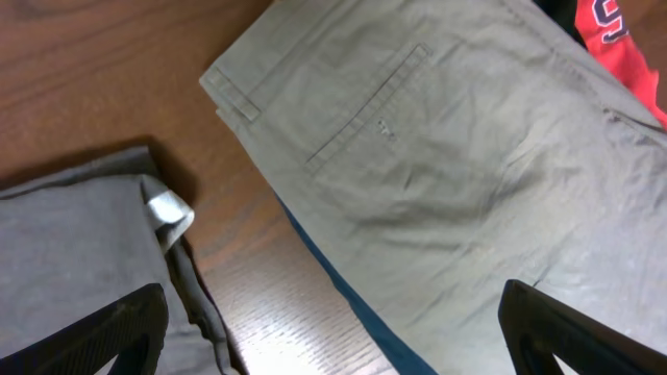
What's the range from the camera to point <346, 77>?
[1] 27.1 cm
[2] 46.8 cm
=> [1]
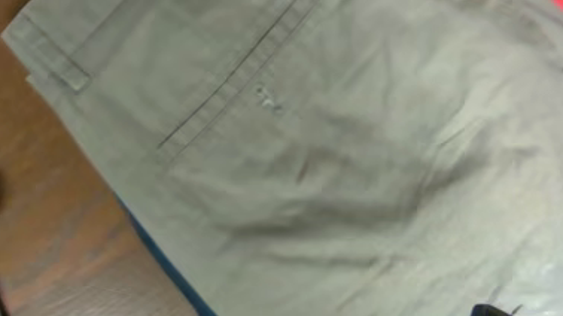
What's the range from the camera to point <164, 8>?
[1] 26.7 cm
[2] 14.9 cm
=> [1]
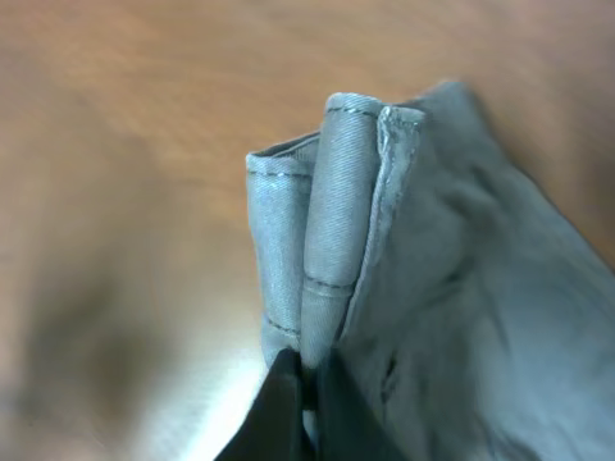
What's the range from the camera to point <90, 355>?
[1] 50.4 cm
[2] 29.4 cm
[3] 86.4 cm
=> [2]
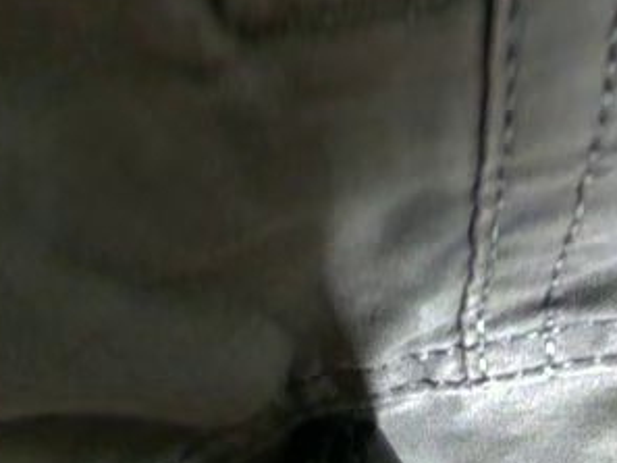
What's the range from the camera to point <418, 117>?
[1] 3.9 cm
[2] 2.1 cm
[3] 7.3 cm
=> [3]
